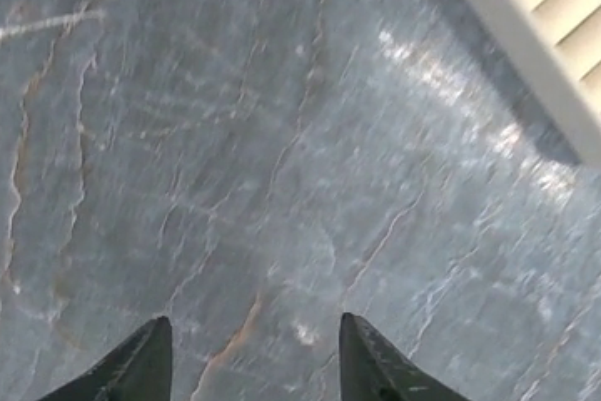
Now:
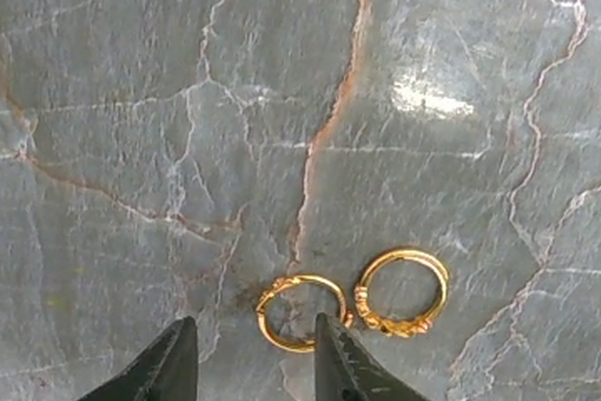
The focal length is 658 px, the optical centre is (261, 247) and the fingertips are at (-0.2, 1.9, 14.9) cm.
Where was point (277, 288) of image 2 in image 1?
out of view
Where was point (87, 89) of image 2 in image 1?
[103, 296]
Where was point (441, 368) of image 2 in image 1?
out of view
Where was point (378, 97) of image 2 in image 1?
[252, 346]
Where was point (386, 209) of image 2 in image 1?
out of view
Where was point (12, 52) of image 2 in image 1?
[70, 266]
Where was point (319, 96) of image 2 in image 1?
[223, 336]
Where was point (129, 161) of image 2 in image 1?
[109, 340]
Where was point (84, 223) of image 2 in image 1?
[67, 367]
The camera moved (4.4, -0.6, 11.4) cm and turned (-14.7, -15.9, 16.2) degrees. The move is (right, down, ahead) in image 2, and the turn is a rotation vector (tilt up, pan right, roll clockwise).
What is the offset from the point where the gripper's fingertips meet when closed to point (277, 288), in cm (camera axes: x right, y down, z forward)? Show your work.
In image 1: out of view, so can't triangulate
Estimated depth ≈ 15.2 cm
Right of the camera = (x - centre x) · depth / focal length = (277 - 261) · 15.2 / 658 = 0.4 cm
Down from the camera = (y - centre y) · depth / focal length = (288 - 247) · 15.2 / 658 = 0.9 cm
Offset = (right, down, depth) - fingertips = (0.4, 0.9, 15.2) - (-0.2, 1.9, 14.9) = (0.6, -1.0, 0.3) cm
Between the fingers? maybe
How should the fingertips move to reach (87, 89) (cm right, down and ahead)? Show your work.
In image 1: (103, 296)
Lens distortion: small
With the camera's turn undone = (103, 296) rotated by (14.7, 15.9, -16.2) degrees = (282, 144)
Disparity in x = 282 - 87 = 195 px
Pixels from centre = 282 - 261 = 21 px
Depth = (focal length · move right - pixels from centre · move ahead) / disparity = (658 · 4.4 - 21 · 11.4) / 195 = (2895.2 - 239.4) / 195 = 2655.8 / 195 = 13.6 cm
Right of the camera = (x - centre x) · depth / focal length = (87 - 261) · 13.6 / 658 = -3.6 cm
Down from the camera = (y - centre y) · depth / focal length = (89 - 247) · 13.6 / 658 = -3.3 cm
Offset = (right, down, depth) - fingertips = (-3.6, -3.3, 13.6) - (-0.2, 1.9, 14.9) = (-3.4, -5.2, -1.3) cm
Between the fingers? no
